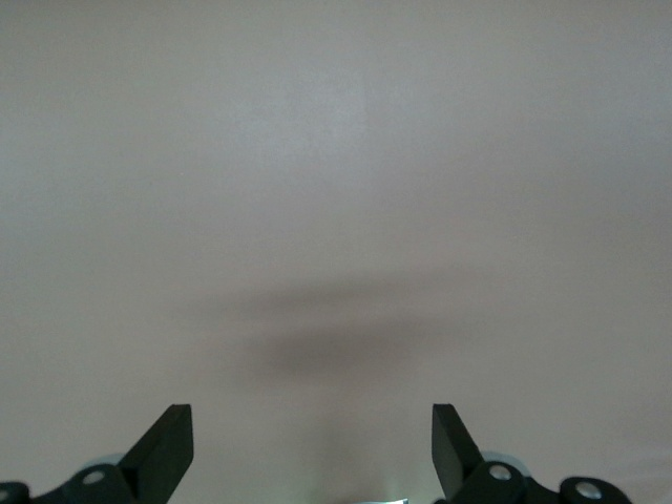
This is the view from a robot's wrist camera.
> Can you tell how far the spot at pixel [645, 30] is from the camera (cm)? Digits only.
55.1
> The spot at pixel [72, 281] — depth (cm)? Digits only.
60.3
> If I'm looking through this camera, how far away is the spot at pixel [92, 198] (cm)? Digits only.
58.1
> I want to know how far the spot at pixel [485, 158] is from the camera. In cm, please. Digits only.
58.1
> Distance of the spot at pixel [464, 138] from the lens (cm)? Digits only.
57.5
